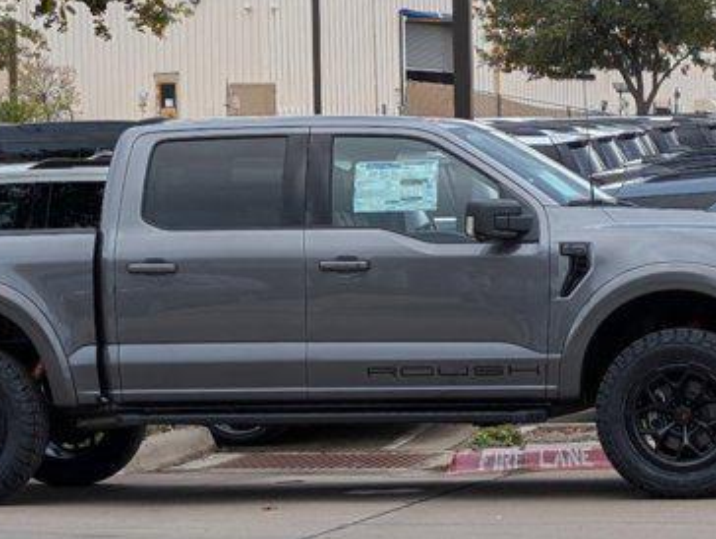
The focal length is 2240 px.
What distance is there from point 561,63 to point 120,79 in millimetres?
19931

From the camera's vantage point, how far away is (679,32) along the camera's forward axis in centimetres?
5295

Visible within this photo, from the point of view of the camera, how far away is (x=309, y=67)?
7146 cm

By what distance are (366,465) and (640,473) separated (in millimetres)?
3183

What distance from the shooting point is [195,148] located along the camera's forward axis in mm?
12400

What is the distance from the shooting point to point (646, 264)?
1166cm

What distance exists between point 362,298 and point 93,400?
63.3 inches

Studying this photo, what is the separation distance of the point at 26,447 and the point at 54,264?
102 cm

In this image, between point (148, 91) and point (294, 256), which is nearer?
point (294, 256)

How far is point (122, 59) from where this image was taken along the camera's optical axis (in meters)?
69.8

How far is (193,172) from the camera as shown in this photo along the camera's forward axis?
12.4m

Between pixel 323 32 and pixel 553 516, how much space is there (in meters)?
59.3

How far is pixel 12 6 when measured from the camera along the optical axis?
31910mm

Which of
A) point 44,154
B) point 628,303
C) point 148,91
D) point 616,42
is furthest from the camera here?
point 148,91

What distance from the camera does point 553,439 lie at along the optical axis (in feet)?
46.5

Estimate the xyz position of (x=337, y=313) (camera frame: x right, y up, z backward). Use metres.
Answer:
(-0.11, -0.24, -11.99)

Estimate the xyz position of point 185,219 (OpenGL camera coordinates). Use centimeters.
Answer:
(-95, 28, -1228)

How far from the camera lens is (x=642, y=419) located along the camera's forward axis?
11777 mm

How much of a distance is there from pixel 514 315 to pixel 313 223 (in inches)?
47.4

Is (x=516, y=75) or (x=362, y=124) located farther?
(x=516, y=75)

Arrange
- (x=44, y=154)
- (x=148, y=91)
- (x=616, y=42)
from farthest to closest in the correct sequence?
(x=148, y=91) > (x=616, y=42) > (x=44, y=154)

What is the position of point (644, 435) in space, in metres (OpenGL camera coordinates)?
(1.50, -0.87, -11.77)

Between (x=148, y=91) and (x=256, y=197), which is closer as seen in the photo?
(x=256, y=197)
